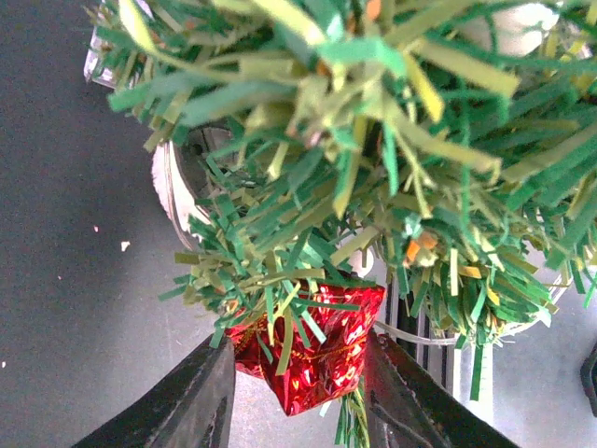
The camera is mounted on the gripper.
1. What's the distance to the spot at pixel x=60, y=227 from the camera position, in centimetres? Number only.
19.9
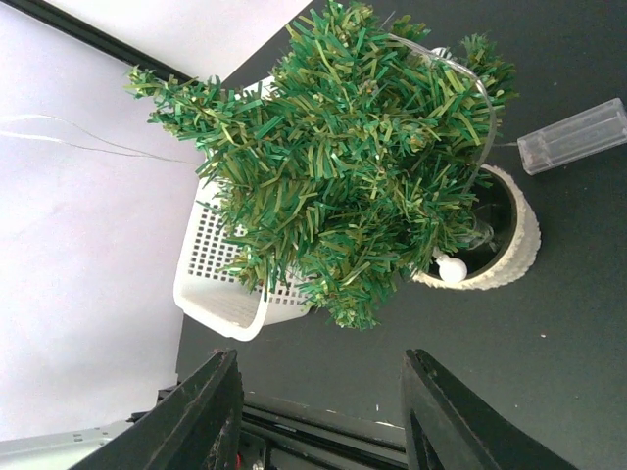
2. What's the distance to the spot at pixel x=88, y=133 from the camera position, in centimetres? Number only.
80.2
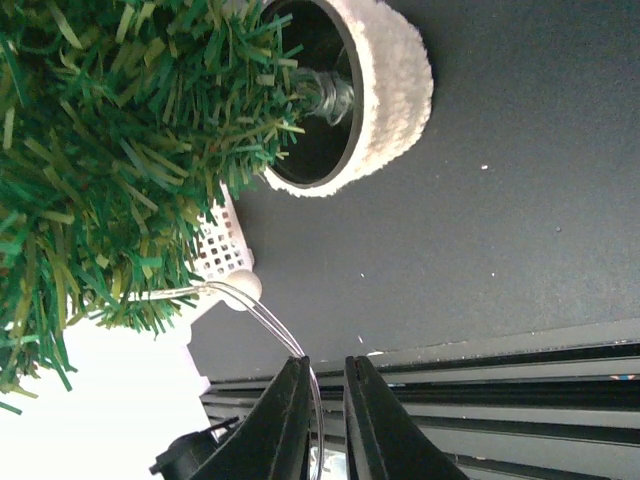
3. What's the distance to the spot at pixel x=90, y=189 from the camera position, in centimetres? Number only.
9.9
